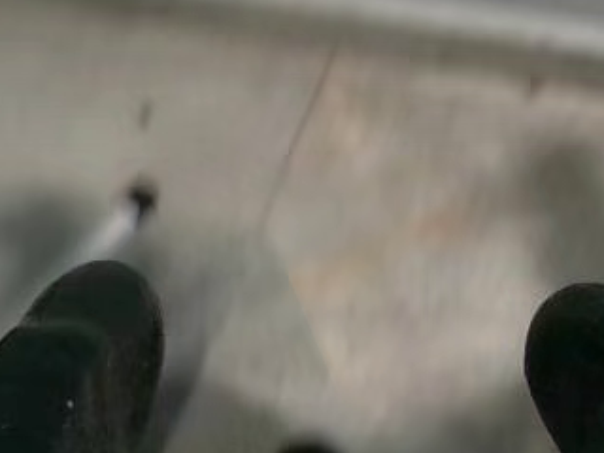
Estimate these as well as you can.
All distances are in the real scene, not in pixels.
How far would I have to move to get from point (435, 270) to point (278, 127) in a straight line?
It comes to 18.3 centimeters.
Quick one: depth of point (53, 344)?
Close to 7.4 centimeters.
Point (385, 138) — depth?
It's roughly 66.2 centimeters from the lens.
